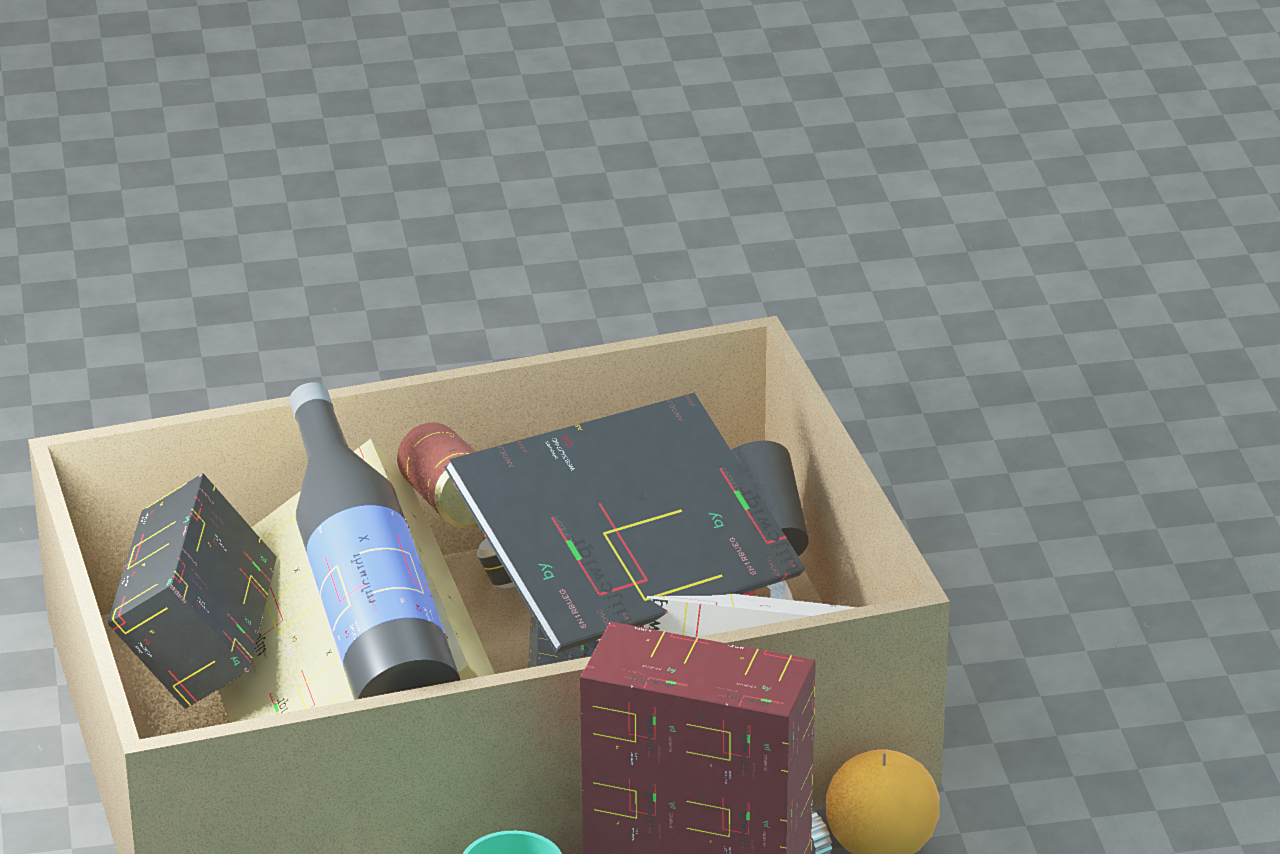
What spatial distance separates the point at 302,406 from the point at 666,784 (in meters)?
0.441

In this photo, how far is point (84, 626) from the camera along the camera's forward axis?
2.915 metres

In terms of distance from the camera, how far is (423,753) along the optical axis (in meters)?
2.861

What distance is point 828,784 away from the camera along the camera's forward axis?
2.987m

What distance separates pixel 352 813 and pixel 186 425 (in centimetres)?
39.9

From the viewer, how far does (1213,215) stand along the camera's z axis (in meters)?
3.696

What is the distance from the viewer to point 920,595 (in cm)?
295.0

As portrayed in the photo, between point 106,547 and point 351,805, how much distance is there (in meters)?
0.402

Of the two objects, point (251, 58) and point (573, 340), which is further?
point (251, 58)

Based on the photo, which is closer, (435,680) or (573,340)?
(435,680)

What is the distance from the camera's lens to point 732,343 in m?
3.230

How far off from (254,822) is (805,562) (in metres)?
0.581

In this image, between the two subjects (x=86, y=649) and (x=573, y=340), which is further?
(x=573, y=340)

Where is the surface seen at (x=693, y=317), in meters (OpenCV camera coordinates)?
(0.047, -0.096, 3.558)

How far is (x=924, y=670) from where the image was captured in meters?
2.954

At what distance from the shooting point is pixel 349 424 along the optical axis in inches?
124.67

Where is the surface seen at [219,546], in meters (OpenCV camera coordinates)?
(-0.313, 0.089, 3.028)
